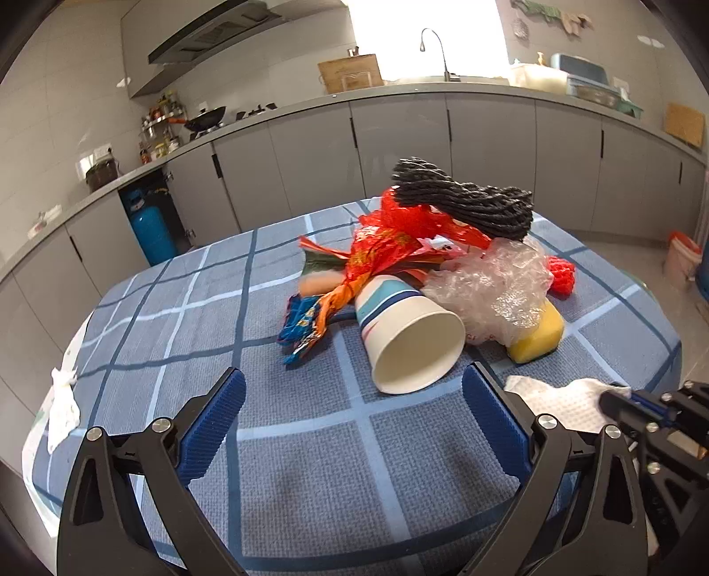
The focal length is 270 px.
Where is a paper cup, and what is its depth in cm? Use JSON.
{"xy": [414, 340], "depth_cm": 17.6}
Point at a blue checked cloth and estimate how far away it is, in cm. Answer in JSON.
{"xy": [333, 476], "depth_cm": 15.0}
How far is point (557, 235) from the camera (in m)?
0.33
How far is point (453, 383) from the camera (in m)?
0.19
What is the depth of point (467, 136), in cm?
98.7
